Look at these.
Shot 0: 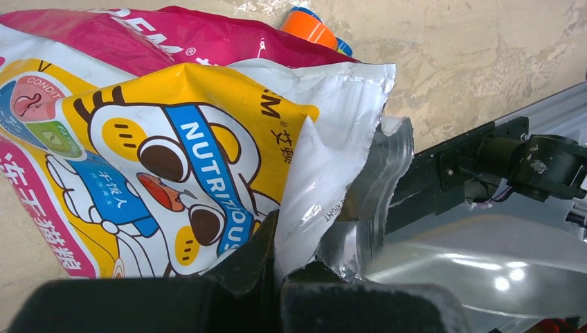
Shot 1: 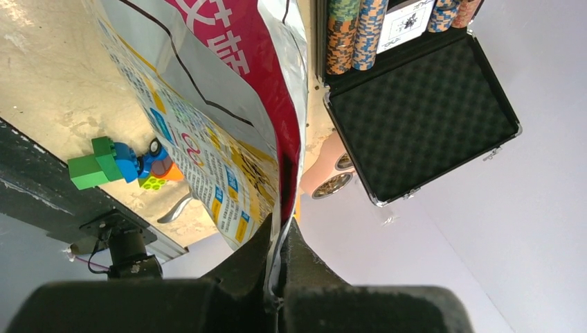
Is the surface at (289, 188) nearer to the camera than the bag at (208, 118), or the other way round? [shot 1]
the surface at (289, 188)
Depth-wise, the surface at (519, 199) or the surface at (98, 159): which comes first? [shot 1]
the surface at (98, 159)
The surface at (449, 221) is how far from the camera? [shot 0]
0.534 m
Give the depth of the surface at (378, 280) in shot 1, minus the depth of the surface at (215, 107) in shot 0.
0.733 m
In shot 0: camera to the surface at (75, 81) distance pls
0.151 m
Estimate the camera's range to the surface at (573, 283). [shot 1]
0.615 m
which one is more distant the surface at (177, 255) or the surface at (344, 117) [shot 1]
the surface at (177, 255)
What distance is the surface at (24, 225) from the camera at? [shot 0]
0.310 m
